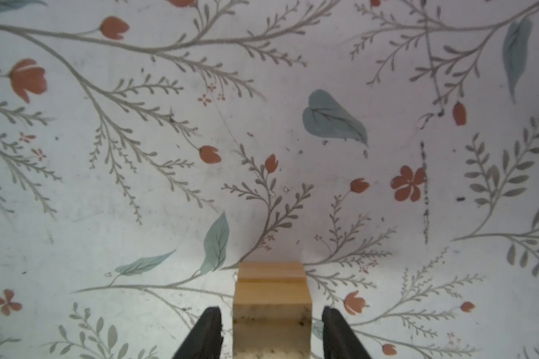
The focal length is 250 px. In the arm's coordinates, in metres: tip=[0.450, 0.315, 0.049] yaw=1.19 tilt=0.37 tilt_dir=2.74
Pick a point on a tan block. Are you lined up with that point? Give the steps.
Tan block: at (271, 349)
Where the gripper would land: (269, 323)
Offset right in the picture ~ 0.000 m
Offset up in the picture ~ -0.009 m
Picture right, in the arm's axes = (cos(yaw), sin(yaw)) = (cos(1.19), sin(1.19)) = (0.372, 0.928)
Picture up, in the arm's axes = (-sin(yaw), cos(yaw)) = (-0.928, 0.372)
Move = offset right * picture right + offset up * picture up = 0.000 * (0.372, 0.928) + (-0.009) * (-0.928, 0.372) = (0.008, -0.003) m
Goal = tip + move = (0.450, 0.315) + (0.008, -0.003) = (0.458, 0.312) m
Length of the move = sqrt(0.008**2 + (-0.003)**2) = 0.009 m
Lined up (within 0.02 m)? 0.009 < 0.02, so yes
